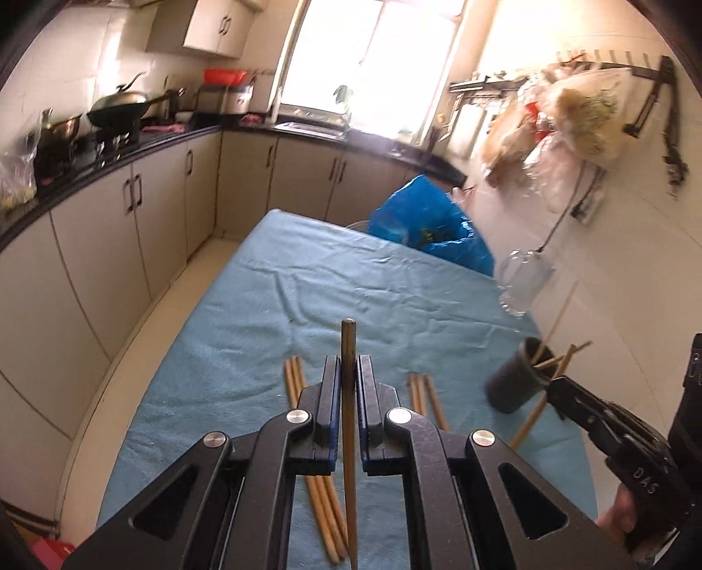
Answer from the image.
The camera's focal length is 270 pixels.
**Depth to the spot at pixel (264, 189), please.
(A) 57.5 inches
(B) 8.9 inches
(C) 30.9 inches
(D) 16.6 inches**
A

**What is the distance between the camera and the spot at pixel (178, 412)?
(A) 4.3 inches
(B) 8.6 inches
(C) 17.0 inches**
B

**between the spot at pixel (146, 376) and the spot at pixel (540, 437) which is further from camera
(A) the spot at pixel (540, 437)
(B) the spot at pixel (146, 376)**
B

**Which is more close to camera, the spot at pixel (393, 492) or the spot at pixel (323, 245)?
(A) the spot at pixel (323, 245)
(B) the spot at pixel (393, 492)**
B

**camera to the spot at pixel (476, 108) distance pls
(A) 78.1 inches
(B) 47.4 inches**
B

